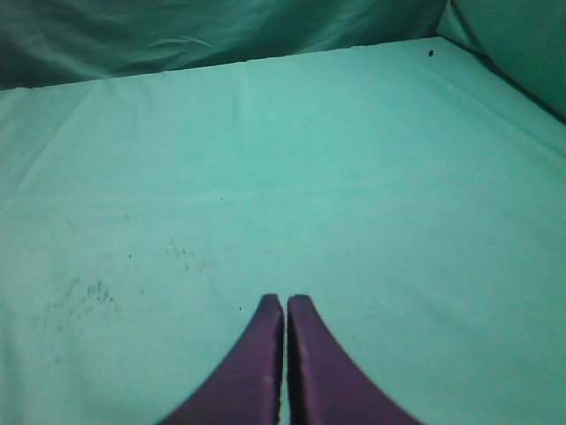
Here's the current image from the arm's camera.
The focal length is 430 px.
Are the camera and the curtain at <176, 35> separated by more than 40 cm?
yep
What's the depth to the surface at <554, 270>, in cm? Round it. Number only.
28
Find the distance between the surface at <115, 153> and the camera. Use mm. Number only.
469
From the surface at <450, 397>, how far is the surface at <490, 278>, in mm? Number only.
89
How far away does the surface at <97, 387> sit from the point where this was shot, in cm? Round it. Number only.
25
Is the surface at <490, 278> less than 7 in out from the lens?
nope
